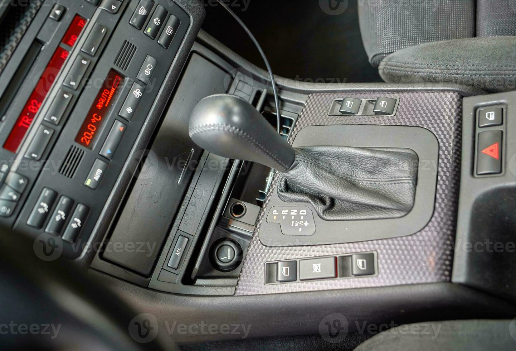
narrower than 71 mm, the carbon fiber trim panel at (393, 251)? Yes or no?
No
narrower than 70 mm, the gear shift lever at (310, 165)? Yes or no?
Yes
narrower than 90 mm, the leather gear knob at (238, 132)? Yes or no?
Yes
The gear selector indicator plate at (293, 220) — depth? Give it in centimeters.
55.0 cm
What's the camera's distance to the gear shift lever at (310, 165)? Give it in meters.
0.540 m
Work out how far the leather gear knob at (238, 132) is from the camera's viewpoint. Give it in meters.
0.479 m
